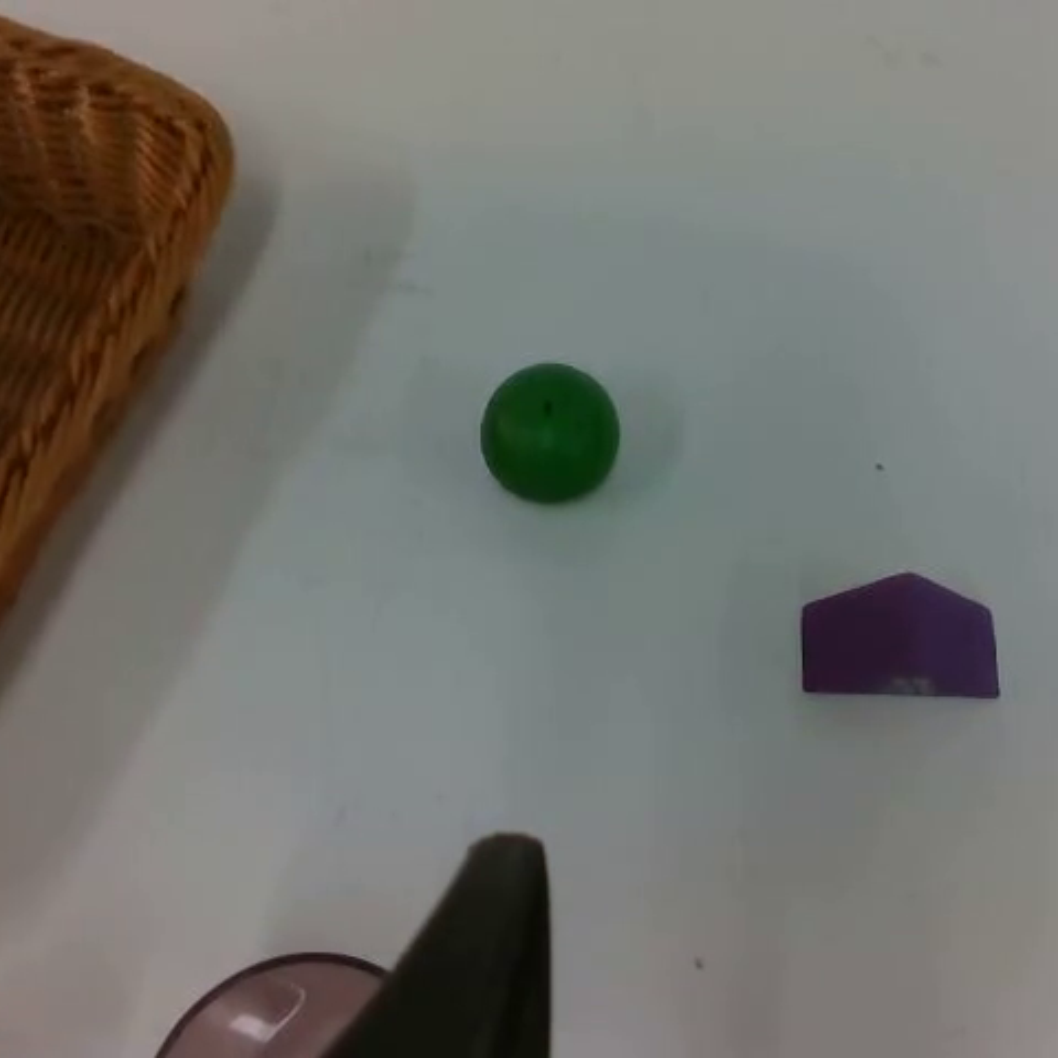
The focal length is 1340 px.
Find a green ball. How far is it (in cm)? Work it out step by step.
Position in the image: (549, 430)
Edge pixels: (481, 433), (620, 433)
Size in the image = 620 - 481 = 139 px
Real size ~ 4.4 cm
Distance = focal length * real size / size in the image = 1340 * 4.4 / 139 = 42.4 cm
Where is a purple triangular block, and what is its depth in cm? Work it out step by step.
Position in the image: (900, 640)
Edge pixels: (801, 635), (995, 635)
Size in the image = 995 - 801 = 194 px
Real size ~ 5.9 cm
Distance = focal length * real size / size in the image = 1340 * 5.9 / 194 = 40.8 cm
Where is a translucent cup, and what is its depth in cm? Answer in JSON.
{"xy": [267, 1003], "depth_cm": 29.5}
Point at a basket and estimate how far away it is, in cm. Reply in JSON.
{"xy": [14, 331], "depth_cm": 46.4}
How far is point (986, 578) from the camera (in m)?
0.430
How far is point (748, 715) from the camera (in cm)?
41.3
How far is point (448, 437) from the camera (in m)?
0.456
